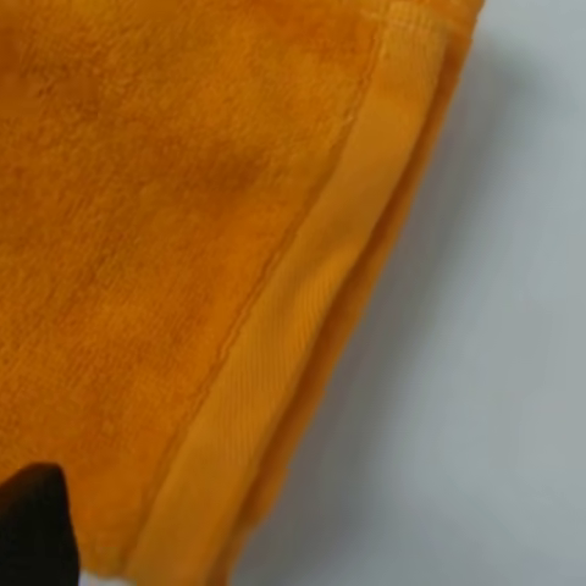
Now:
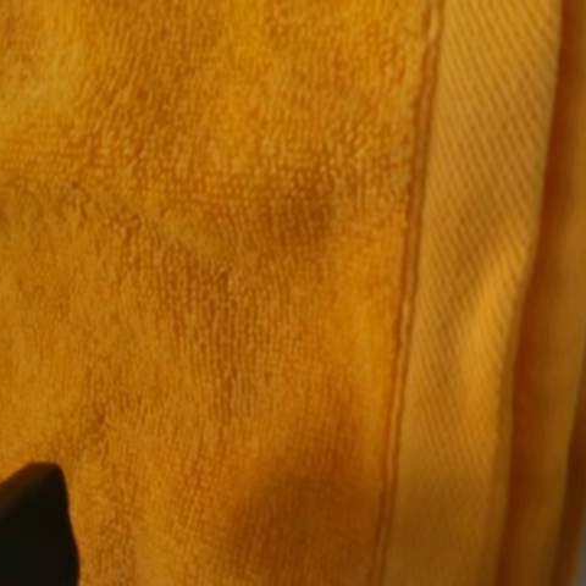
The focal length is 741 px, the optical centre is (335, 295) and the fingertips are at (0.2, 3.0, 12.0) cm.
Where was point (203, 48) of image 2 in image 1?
[197, 42]
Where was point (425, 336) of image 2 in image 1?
[281, 278]
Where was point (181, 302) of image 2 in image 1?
[97, 185]
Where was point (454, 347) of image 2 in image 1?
[296, 291]
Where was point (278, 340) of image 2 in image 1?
[162, 244]
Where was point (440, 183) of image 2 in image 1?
[327, 197]
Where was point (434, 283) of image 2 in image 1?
[300, 249]
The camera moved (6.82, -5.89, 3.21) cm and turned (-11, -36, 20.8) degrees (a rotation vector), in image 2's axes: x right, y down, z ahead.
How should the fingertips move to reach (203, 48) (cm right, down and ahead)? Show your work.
In image 1: (197, 42)
Lens distortion: small
With the camera's turn undone = (197, 42) rotated by (11, 36, -20.8) degrees = (558, -163)
Disparity in x = 558 - 203 = 355 px
Pixels from centre = 558 - 335 = 223 px
Depth = (focal length * move right - pixels from centre * move ahead) / disparity = (741 * 6.82 - 223 * 3.21) / 355 = (5053.62 - 715.83) / 355 = 4337.79 / 355 = 12.2 cm
Right of the camera = (x - centre x) * depth / focal length = (203 - 335) * 12.2 / 741 = -2.2 cm
Down from the camera = (y - centre y) * depth / focal length = (48 - 295) * 12.2 / 741 = -4.1 cm
Offset = (right, down, depth) - fingertips = (-2.2, -4.1, 12.2) - (0.2, 3.0, 12.0) = (-2.4, -7.1, 0.2) cm
Between the fingers? no
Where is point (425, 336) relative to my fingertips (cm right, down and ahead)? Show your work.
In image 1: (281, 278)
Lens distortion: small
With the camera's turn undone = (281, 278) rotated by (11, 36, -20.8) degrees = (755, 43)
Disparity in x = 755 - 425 = 330 px
Pixels from centre = 755 - 335 = 420 px
Depth = (focal length * move right - pixels from centre * move ahead) / disparity = (741 * 6.82 - 420 * 3.21) / 330 = (5053.62 - 1348.2) / 330 = 3705.42 / 330 = 11.2 cm
Right of the camera = (x - centre x) * depth / focal length = (425 - 335) * 11.2 / 741 = 1.4 cm
Down from the camera = (y - centre y) * depth / focal length = (336 - 295) * 11.2 / 741 = 0.6 cm
Offset = (right, down, depth) - fingertips = (1.4, 0.6, 11.2) - (0.2, 3.0, 12.0) = (1.2, -2.4, -0.8) cm
Between the fingers? no
